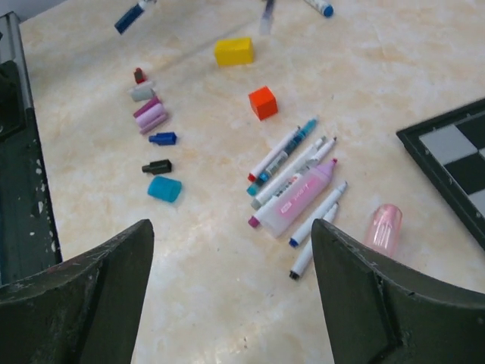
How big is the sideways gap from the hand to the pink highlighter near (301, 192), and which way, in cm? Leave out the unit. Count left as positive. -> -6.3
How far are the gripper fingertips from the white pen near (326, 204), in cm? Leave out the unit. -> 18.6
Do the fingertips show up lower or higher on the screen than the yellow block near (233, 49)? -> lower
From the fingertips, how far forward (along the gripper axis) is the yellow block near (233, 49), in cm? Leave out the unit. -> 34.3
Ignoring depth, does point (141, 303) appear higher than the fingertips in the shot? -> no
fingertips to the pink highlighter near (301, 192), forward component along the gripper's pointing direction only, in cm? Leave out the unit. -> 11.9
